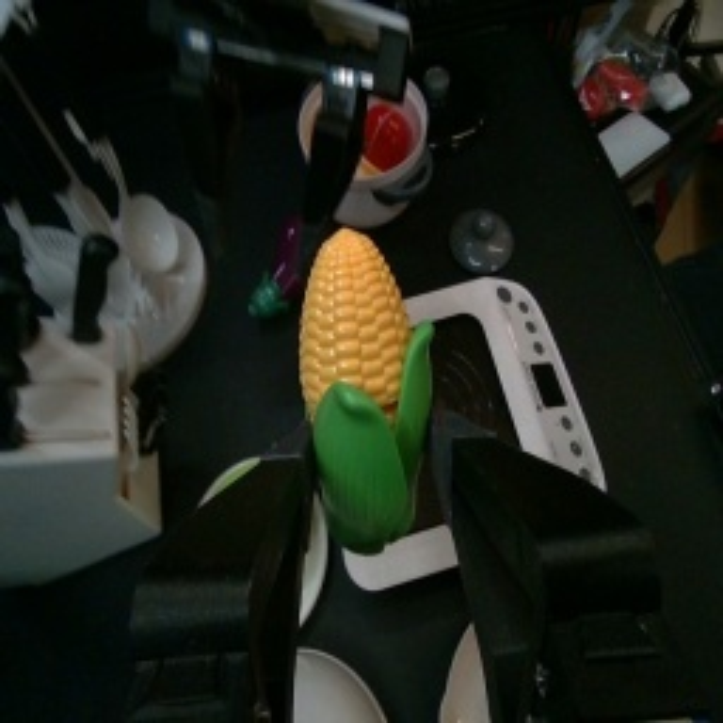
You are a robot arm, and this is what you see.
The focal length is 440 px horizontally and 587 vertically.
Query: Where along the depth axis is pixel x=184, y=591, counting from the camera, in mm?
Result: 71 millimeters.
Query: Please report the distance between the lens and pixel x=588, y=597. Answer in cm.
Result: 7.2 centimeters.
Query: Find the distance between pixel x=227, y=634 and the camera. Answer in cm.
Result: 7.0 centimeters.
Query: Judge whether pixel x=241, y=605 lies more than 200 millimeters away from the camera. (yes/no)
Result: No.
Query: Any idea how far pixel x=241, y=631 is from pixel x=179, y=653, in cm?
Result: 1.0 centimeters.
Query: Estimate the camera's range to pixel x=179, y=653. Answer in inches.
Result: 2.7 inches.
